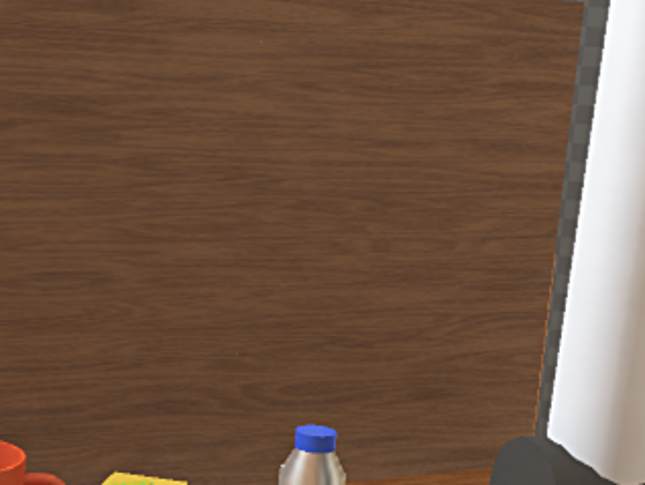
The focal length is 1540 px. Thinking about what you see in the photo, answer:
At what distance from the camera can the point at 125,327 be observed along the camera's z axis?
4.269ft

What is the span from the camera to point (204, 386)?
1.351 m

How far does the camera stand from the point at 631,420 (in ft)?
3.204

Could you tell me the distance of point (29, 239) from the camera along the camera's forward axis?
1.243 meters
